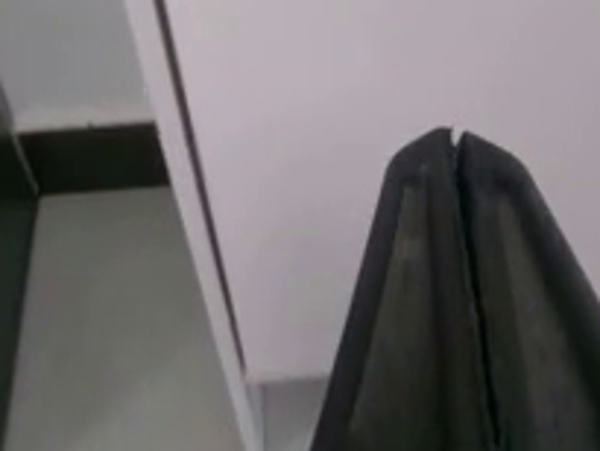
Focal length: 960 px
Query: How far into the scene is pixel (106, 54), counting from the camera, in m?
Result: It's roughly 0.699 m from the lens.
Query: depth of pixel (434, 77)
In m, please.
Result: Looks like 0.354 m.
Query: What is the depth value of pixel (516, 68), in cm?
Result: 35.3 cm or so.
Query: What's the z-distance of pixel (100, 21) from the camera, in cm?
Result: It's about 67.7 cm away.
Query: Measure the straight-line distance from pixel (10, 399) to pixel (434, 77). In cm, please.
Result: Approximately 45.7 cm.
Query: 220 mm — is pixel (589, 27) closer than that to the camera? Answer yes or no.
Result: No
